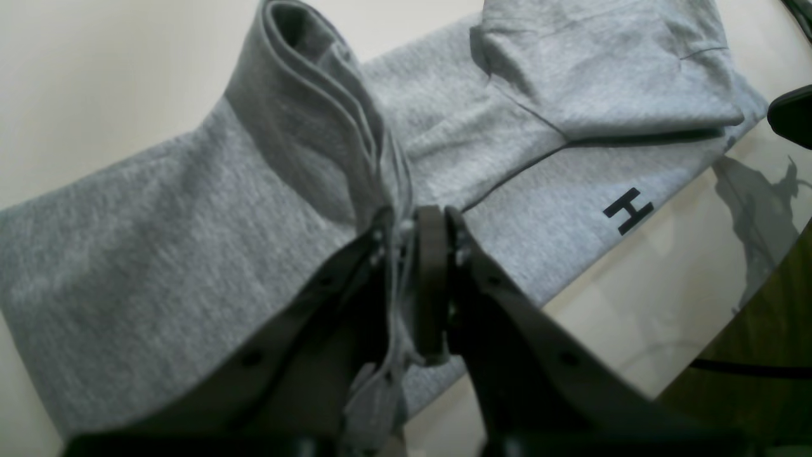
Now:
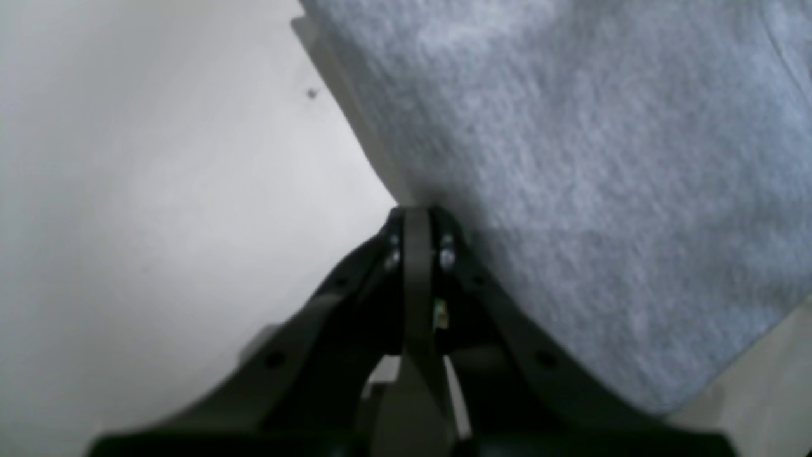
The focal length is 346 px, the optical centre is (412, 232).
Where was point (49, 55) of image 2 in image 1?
[37, 145]
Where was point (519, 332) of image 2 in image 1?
on the gripper
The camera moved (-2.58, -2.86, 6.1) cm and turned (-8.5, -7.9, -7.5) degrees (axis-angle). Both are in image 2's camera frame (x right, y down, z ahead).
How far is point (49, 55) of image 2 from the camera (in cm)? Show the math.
Same point in image 1: (37, 145)
Lens distortion: too large to triangulate
Depth by eye ≈ 11.2 cm
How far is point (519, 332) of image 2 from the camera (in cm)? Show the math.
Same point in image 1: it moves with the camera, so can't triangulate
Depth by eye ≈ 6.8 cm
